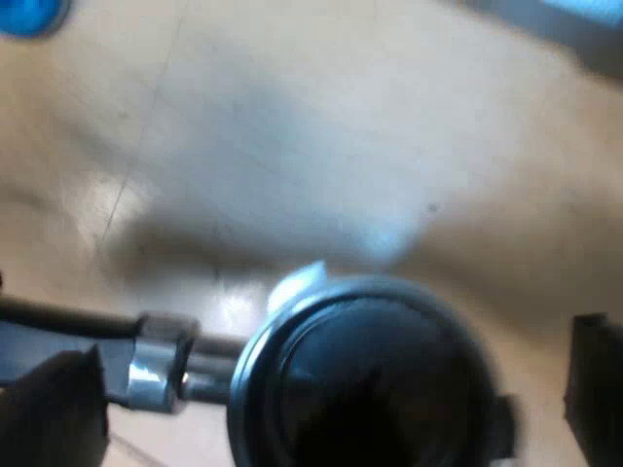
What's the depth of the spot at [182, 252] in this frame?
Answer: around 11.6 inches
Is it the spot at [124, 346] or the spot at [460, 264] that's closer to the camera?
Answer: the spot at [124, 346]
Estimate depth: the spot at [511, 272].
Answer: around 10.2 inches
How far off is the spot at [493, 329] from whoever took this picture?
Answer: around 10.4 inches
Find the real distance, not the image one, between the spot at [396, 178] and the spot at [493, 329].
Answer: around 3.1 inches
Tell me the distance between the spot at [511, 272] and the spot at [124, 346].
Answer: around 6.6 inches
